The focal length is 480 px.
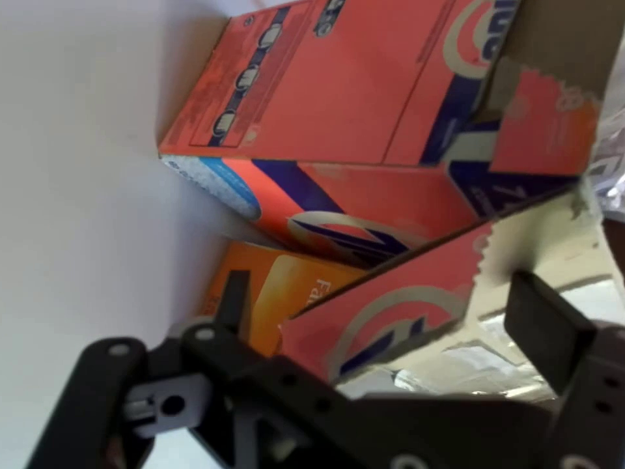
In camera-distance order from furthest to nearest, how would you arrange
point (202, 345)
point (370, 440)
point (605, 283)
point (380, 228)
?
point (380, 228)
point (605, 283)
point (202, 345)
point (370, 440)

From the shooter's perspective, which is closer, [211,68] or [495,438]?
[495,438]

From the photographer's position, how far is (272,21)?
257mm

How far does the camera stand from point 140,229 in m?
0.267

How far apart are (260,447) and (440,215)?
10.9cm

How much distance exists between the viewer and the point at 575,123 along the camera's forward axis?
12.7 centimetres

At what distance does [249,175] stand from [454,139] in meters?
0.109

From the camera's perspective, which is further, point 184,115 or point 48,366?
point 184,115

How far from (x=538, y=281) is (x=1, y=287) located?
226 millimetres

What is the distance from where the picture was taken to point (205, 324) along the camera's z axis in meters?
0.117

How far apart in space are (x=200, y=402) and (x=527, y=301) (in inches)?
3.95

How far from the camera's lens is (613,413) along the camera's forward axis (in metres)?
0.085

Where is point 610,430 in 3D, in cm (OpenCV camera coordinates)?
(4.8, 3.1, 7.9)

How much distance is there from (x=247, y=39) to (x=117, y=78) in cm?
7.3

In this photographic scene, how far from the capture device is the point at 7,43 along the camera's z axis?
8.12 inches

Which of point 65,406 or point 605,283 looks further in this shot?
point 605,283

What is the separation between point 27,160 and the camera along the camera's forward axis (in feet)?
0.718

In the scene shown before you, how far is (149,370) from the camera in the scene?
10.8cm

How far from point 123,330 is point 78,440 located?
20.0 centimetres

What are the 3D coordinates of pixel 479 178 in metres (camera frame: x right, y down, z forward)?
(0.048, -0.016, 0.141)

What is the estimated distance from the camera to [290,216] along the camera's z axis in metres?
0.261

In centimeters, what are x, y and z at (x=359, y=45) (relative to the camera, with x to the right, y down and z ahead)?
(2.0, -7.9, 20.3)

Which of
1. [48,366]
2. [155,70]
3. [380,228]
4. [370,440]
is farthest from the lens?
[155,70]
